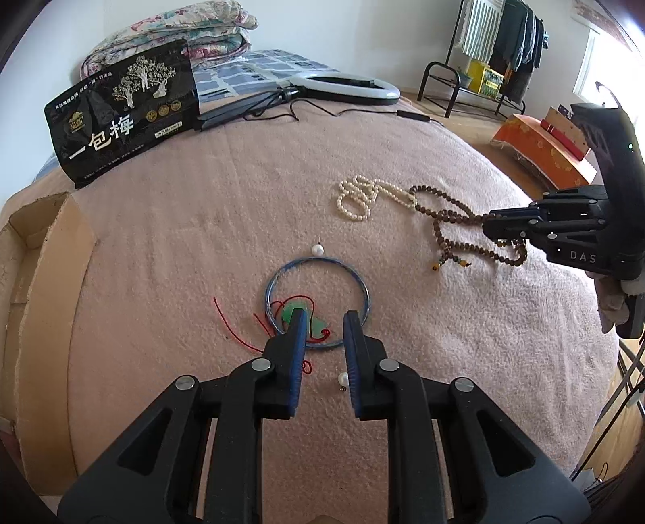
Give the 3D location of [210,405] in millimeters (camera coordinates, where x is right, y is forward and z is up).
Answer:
(-37, 63, -49)

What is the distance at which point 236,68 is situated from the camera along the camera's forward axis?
672 millimetres

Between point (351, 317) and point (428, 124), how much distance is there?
450mm

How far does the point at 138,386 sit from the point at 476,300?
26.5cm

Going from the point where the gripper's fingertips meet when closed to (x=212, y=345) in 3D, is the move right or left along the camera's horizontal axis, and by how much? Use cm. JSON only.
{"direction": "left", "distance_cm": 7.0}

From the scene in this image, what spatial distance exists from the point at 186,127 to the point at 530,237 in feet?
1.47

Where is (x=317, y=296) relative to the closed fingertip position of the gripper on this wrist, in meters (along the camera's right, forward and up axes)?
(-0.004, 0.039, 0.005)

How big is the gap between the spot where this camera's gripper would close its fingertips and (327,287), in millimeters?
45

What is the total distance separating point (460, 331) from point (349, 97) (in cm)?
43.4

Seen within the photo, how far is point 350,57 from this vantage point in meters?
1.34

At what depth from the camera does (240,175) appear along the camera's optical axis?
24.5 centimetres

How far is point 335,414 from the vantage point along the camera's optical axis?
12.3 centimetres

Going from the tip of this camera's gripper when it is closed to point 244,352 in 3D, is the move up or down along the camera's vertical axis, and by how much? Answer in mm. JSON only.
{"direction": "down", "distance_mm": 26}

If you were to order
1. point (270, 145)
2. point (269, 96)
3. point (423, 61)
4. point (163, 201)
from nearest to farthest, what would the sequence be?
1. point (163, 201)
2. point (270, 145)
3. point (269, 96)
4. point (423, 61)

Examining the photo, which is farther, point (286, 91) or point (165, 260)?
point (286, 91)

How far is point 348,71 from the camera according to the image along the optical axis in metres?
1.43

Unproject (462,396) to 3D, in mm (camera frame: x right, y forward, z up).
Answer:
(43, 59, -45)

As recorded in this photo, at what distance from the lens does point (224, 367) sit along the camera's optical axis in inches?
5.21

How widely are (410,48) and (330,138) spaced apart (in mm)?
1944

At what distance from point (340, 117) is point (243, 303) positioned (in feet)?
1.12

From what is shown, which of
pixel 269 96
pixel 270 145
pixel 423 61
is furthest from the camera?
pixel 423 61

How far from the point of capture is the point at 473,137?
51.12 inches

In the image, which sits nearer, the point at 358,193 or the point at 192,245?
the point at 192,245

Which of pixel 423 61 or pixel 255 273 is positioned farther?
pixel 423 61

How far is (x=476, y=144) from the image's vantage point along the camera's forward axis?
1228 millimetres

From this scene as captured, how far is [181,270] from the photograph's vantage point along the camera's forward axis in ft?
0.55

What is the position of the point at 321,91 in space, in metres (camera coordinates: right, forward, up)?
(-0.004, 0.404, 0.311)
